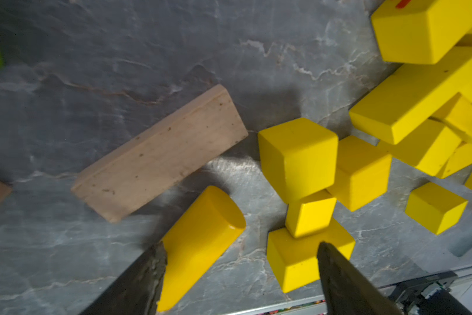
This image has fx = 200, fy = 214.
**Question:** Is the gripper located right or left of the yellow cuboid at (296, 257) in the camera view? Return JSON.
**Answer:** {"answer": "left"}

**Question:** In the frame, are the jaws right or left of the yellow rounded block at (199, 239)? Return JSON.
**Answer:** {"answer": "right"}

